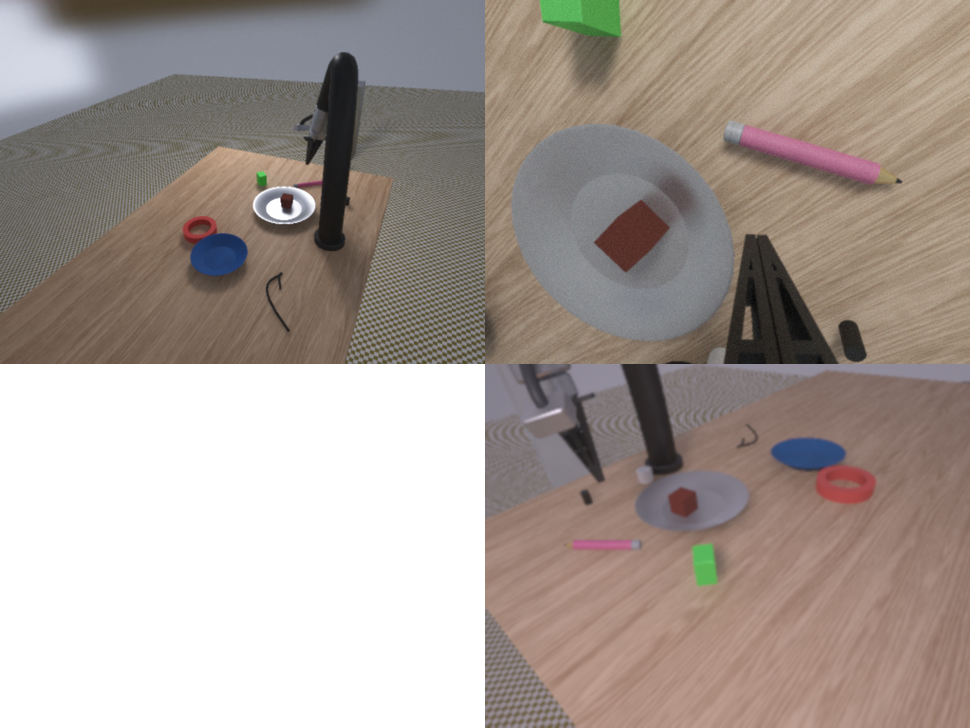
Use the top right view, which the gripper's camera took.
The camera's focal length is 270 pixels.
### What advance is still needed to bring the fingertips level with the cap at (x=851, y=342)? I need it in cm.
5.0 centimetres

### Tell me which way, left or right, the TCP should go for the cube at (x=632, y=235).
left

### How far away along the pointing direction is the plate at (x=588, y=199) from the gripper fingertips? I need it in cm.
13.0 centimetres

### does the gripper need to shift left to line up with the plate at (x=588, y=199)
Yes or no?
yes

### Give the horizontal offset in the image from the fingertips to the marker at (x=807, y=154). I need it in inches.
right by 1.8 inches

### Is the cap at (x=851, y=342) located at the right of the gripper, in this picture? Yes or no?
yes

